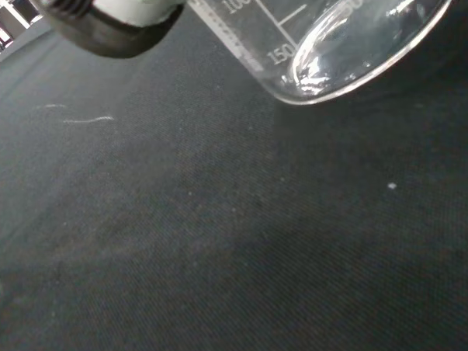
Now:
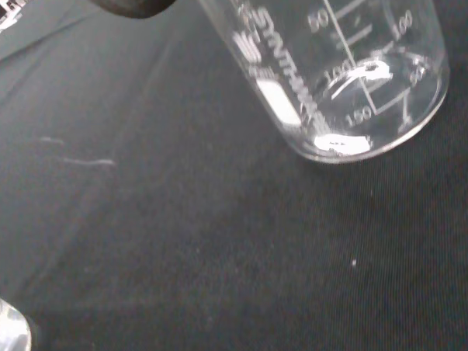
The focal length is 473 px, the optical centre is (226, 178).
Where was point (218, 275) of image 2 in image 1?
[211, 215]
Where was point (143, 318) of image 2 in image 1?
[116, 269]
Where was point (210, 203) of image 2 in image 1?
[211, 142]
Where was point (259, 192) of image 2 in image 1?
[270, 124]
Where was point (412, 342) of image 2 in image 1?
out of view
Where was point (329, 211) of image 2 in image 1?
[357, 132]
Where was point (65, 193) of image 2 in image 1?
[58, 152]
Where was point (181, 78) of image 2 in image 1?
[195, 32]
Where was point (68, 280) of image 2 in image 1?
[43, 235]
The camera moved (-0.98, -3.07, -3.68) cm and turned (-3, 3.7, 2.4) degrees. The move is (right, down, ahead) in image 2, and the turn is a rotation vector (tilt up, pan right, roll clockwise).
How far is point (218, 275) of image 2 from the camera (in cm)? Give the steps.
Match in image 1: (211, 215)
Lens distortion: small
With the camera's turn undone = (211, 215) rotated by (3, -3.7, -2.4) degrees = (181, 191)
Disparity in y = 191 - 275 = -84 px
Pixels from centre = 191 - 178 = 13 px
Depth = (focal length * move down - pixels from centre * move ahead) / disparity = (473 * (-3.07) - 13 * (-3.68)) / (-84) = (-1452.11 - (-47.84)) / (-84) = -1404.27 / (-84) = 16.7 cm
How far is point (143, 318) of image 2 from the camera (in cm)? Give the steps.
Match in image 1: (116, 269)
Lens distortion: small
With the camera's turn undone = (116, 269) rotated by (3, -3.7, -2.4) degrees = (88, 250)
Disparity in y = 250 - 318 = -68 px
Pixels from centre = 250 - 178 = 72 px
Depth = (focal length * move down - pixels from centre * move ahead) / disparity = (473 * (-3.07) - 72 * (-3.68)) / (-68) = (-1452.11 - (-264.96)) / (-68) = -1187.15 / (-68) = 17.5 cm
